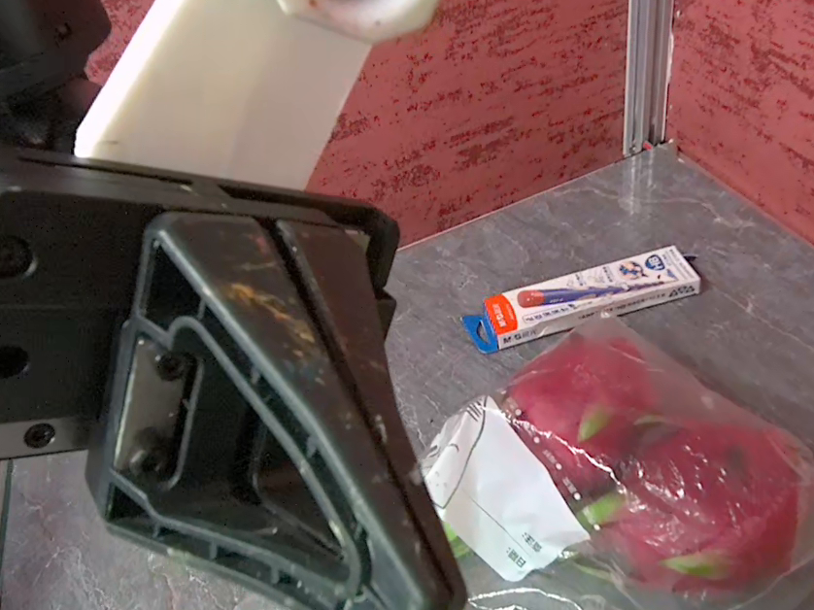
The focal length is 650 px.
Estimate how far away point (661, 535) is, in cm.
34.8
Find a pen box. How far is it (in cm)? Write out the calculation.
Location: (588, 294)
Edge pixels: (468, 330), (694, 267)
Apparent size = √((694 - 468)² + (330 - 267)²) = 235 px
Actual size ≈ 20.4 cm
Distance = focal length × actual size / apparent size = 650 × 20.4 / 235 = 56.4 cm
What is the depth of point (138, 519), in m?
0.14
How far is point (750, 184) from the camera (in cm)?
66.9
